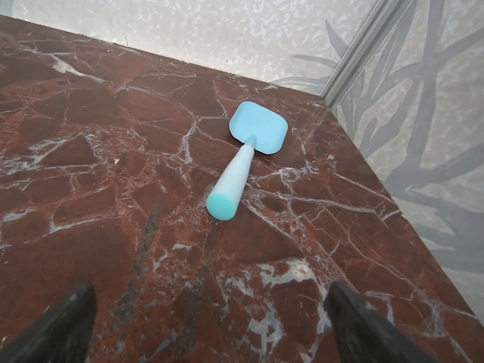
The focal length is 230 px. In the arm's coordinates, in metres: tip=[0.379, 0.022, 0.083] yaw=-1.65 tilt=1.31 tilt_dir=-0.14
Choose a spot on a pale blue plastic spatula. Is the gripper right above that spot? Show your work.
Pale blue plastic spatula: pixel (243, 151)
Spot straight below the gripper: (177, 342)
Error right in the image ≈ 0.054 m
Error up in the image ≈ 0.156 m
Image right, in the arm's axes = (cos(yaw), sin(yaw)) = (cos(-1.65), sin(-1.65)) = (-0.079, -0.997)
Image up, in the arm's axes = (-sin(yaw), cos(yaw)) = (0.997, -0.079)
Move = error right * image right + error up * image up = 0.054 * (-0.079, -0.997) + 0.156 * (0.997, -0.079) = (0.151, -0.066) m
New position = tip + move = (0.379, 0.022) + (0.151, -0.066) = (0.530, -0.044) m
Distance to move = sqrt(0.151^2 + (-0.066)^2) = 0.165 m
Lined up (within 0.02 m)? 0.165 >= 0.02, so no
